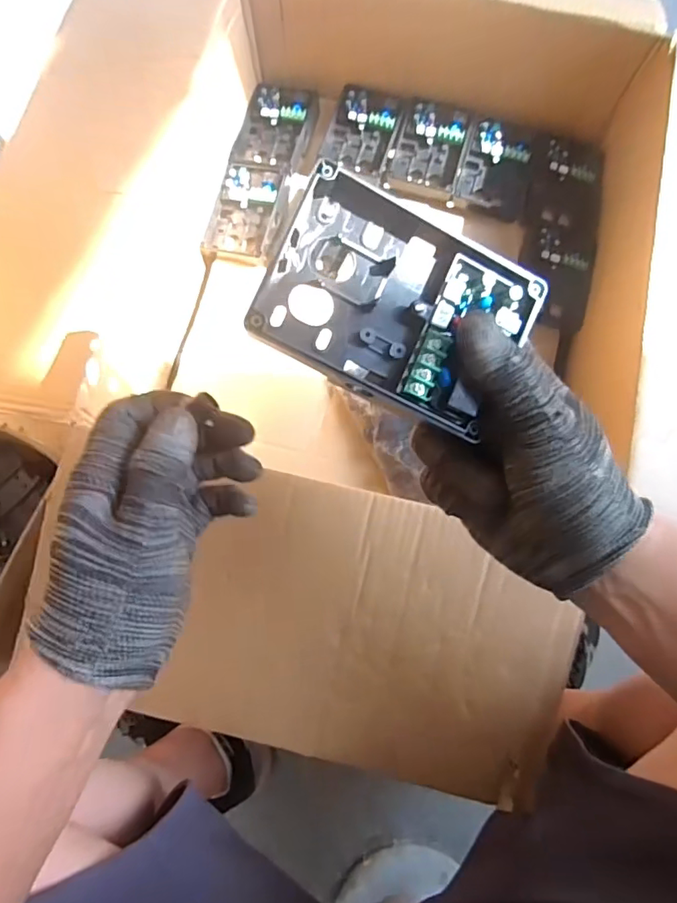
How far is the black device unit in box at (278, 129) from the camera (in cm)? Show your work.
Opposite edges: (285, 88), (264, 168)
Actual size ≈ 10.7 cm
Apparent size = √((285 − 264)² + (168 − 88)²) = 83 px
Focal length ≈ 520 px
Distance from the camera = focal length × actual size / apparent size = 520 × 10.7 / 83 = 67.0 cm
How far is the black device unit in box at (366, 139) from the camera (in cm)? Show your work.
Opposite edges: (379, 91), (350, 170)
Actual size ≈ 10.9 cm
Apparent size = √((379 − 350)² + (170 − 91)²) = 84 px
Distance from the camera = focal length × actual size / apparent size = 520 × 10.9 / 84 = 67.5 cm
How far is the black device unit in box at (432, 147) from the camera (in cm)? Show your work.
Opposite edges: (440, 103), (416, 186)
Actual size ≈ 11.1 cm
Apparent size = √((440 − 416)² + (186 − 103)²) = 86 px
Distance from the camera = focal length × actual size / apparent size = 520 × 11.1 / 86 = 67.1 cm
